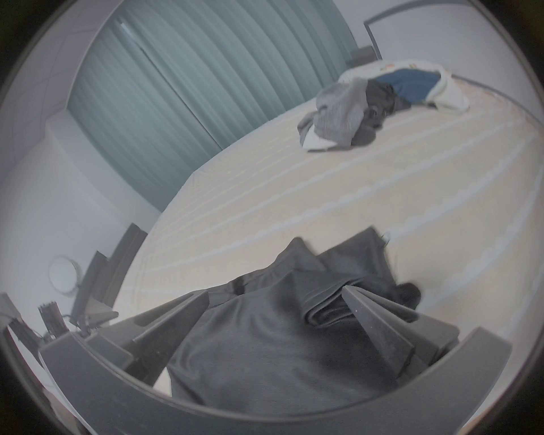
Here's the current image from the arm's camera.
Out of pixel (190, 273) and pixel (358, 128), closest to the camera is pixel (358, 128).
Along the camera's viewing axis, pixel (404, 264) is 10.7 cm out.
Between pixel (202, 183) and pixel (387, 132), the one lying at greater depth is pixel (202, 183).
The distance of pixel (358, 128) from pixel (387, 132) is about 8.7 cm.
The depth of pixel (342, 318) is 9.9 cm.
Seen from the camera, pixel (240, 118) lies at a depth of 125.1 cm.
